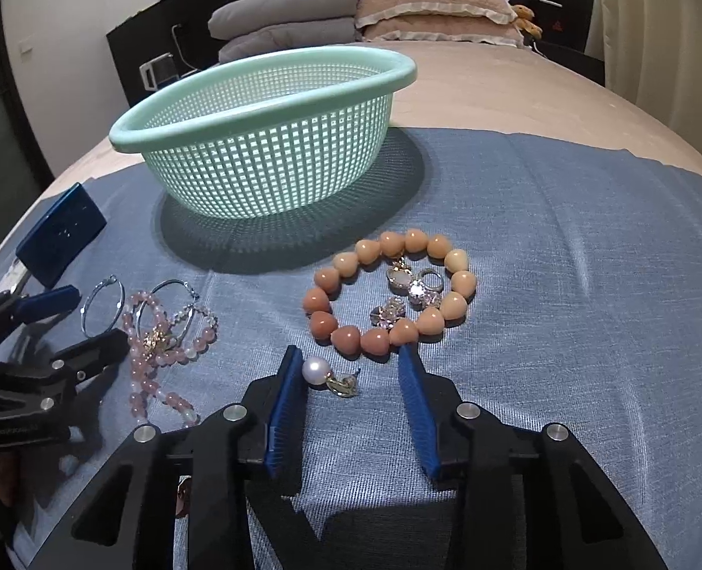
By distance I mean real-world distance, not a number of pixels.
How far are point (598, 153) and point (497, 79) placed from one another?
0.28 meters

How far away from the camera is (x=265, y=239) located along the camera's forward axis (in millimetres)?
169

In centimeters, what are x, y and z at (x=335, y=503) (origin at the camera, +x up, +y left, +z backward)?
(-7.0, 0.4, -8.1)

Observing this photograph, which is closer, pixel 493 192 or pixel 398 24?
pixel 493 192

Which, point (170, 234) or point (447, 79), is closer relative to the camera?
point (170, 234)

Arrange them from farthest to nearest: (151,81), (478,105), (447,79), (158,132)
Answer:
(151,81) > (447,79) > (478,105) > (158,132)

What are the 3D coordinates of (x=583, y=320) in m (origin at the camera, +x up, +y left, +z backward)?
(-0.017, -0.105, -0.111)

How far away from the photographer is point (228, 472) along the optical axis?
5.5 centimetres

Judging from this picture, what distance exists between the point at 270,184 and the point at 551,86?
541mm

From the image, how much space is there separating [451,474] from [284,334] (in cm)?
8.8

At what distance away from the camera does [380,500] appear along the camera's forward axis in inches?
3.18

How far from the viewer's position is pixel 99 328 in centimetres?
13.9

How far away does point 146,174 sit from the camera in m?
0.27

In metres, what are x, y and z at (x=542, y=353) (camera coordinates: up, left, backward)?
(-0.028, -0.077, -0.106)

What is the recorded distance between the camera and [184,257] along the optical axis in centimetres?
16.7

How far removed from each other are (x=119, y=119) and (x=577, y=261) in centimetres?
29.4

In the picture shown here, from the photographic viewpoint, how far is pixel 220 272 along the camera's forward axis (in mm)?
156

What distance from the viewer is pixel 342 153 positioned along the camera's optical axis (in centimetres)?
14.7

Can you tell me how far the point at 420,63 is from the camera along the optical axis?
0.48m

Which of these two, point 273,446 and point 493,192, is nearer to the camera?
point 273,446

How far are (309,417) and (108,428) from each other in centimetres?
9.7

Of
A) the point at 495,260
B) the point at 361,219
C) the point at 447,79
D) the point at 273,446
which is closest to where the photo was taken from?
the point at 273,446

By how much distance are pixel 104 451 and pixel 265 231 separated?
14.7 centimetres
